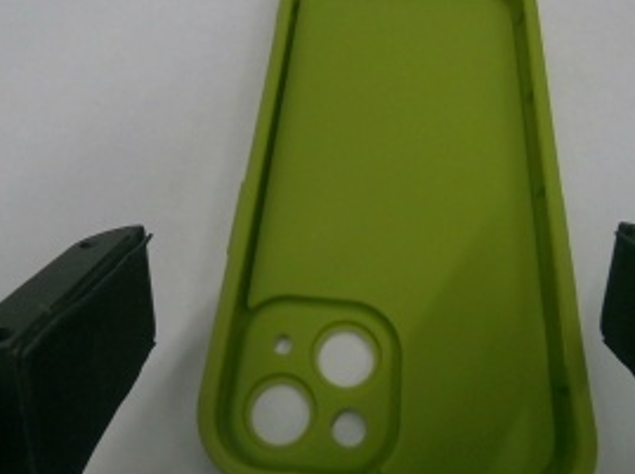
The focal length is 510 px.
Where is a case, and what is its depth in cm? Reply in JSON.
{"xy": [400, 170], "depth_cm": 13.7}
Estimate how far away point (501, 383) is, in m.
0.112
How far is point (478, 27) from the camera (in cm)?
16.0
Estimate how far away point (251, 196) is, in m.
0.127
